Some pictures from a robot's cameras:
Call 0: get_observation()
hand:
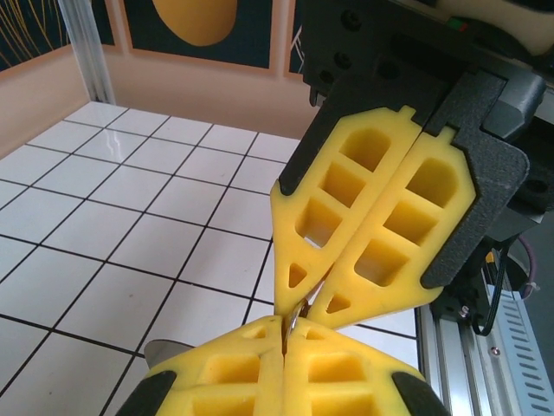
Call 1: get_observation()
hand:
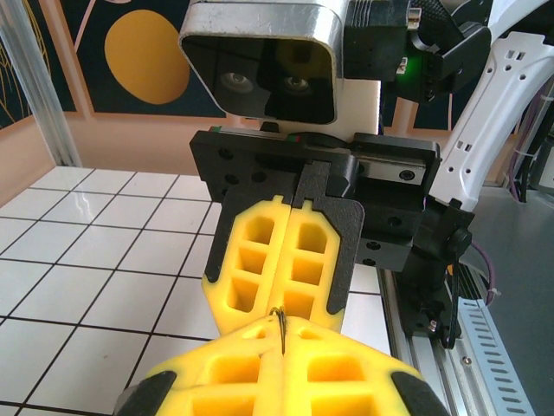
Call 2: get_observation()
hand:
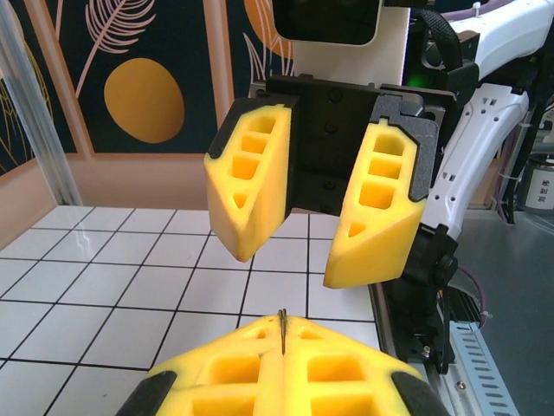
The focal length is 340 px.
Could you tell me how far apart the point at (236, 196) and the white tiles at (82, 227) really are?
73.3 cm
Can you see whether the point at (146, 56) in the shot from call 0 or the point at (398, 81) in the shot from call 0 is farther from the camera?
the point at (146, 56) in the shot from call 0
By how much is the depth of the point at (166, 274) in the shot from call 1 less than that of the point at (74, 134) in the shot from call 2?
27.3 cm
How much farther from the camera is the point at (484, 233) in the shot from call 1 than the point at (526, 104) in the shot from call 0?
51.5 cm
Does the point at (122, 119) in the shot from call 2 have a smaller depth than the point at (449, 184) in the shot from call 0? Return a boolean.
false
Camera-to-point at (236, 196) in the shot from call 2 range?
11.8 cm
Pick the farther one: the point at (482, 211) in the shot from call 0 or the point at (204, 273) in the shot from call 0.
the point at (204, 273) in the shot from call 0
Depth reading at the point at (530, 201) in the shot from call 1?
67.9 cm
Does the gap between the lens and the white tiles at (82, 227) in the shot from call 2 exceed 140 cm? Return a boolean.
false
